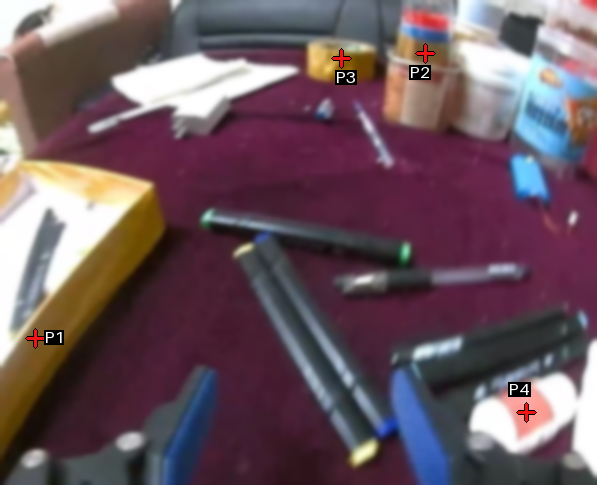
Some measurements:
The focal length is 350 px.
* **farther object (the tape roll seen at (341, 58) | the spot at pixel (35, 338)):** tape roll seen at (341, 58)
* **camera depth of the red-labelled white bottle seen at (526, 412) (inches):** 4.7
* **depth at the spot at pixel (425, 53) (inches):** 12.2
